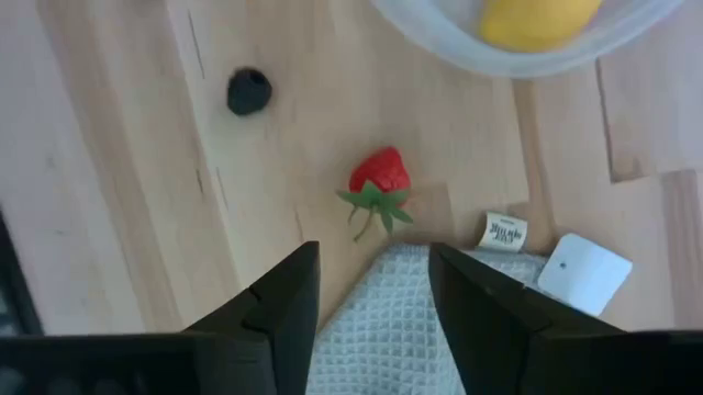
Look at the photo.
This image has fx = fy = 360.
### If a level laser beam moves downward across the image from its top, which of the dark berry or the strawberry seen at (x=379, y=180) does it cross first?
The dark berry

### To touch the strawberry seen at (x=379, y=180) and then the dark berry, should the gripper travel to the left or right?
Left

### Is it false or true that the lemon lies on the side of the dark berry opposite the left?
True

### Which edge should a side-to-side scan start from, left or right, if the lemon is meant to come ahead of the strawberry seen at (x=379, y=180)?
Right

